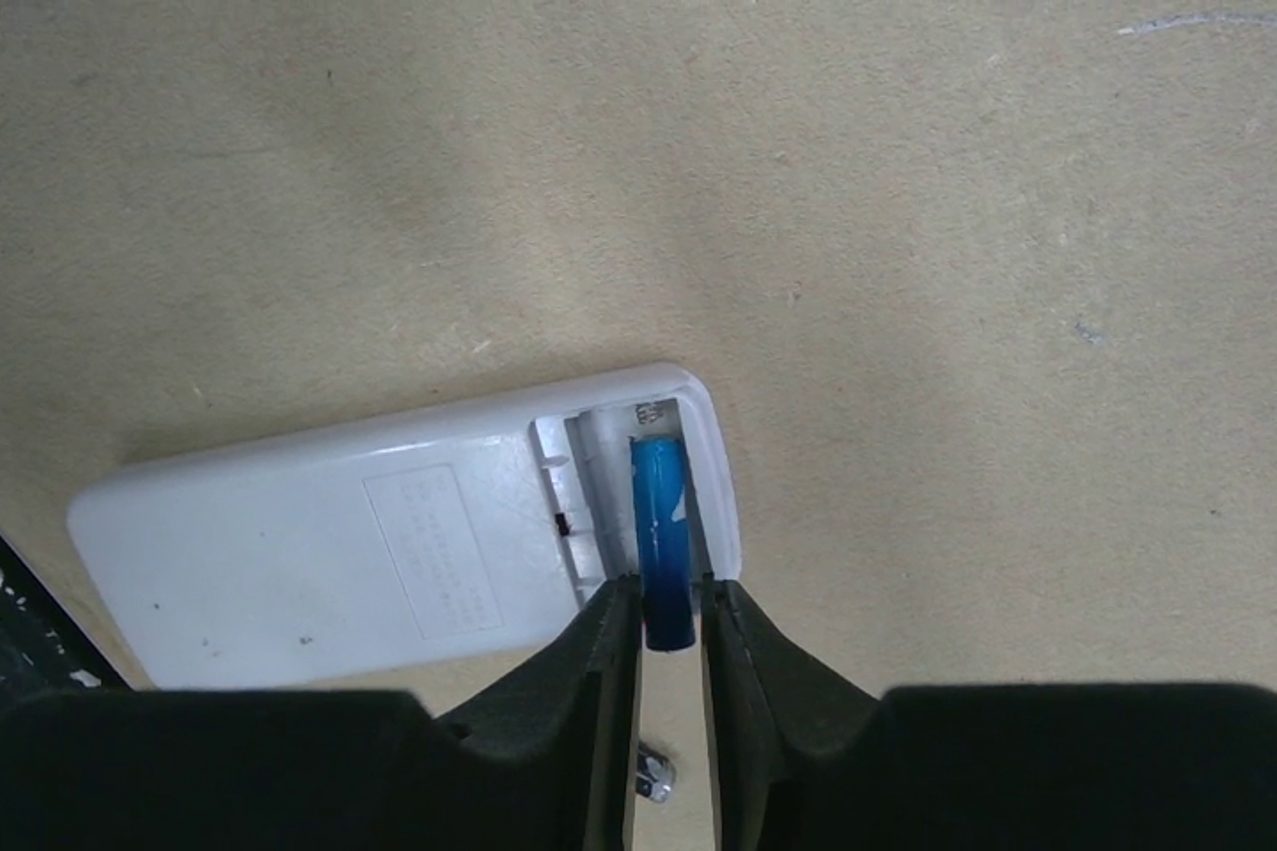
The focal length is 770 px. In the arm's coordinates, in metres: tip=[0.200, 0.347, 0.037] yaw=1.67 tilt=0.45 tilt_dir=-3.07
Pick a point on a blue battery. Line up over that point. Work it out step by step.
Blue battery: at (664, 532)
Where the gripper would land: (673, 572)
Error right in the picture ≈ -0.002 m
Error up in the picture ≈ 0.010 m
Picture right, in the arm's axes = (cos(yaw), sin(yaw)) = (cos(1.67), sin(1.67)) = (-0.099, 0.995)
Picture up, in the arm's axes = (-sin(yaw), cos(yaw)) = (-0.995, -0.099)
Move = error right × picture right + error up × picture up = -0.002 × (-0.099, 0.995) + 0.010 × (-0.995, -0.099) = (-0.010, -0.003) m
Goal = tip + move = (0.200, 0.347) + (-0.010, -0.003) = (0.190, 0.344) m
Distance to move = √((-0.010)² + (-0.003)²) = 0.010 m
Lined up to begin with (within 0.02 m)? 0.010 < 0.02, so yes
